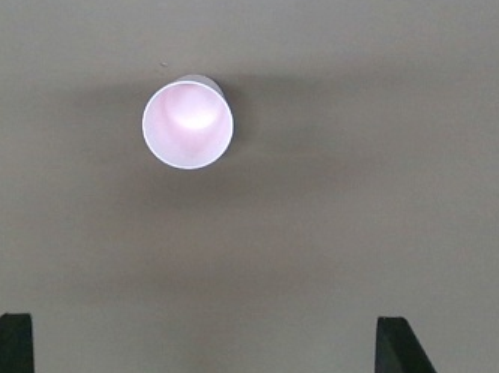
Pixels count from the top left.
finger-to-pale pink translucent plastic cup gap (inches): 16
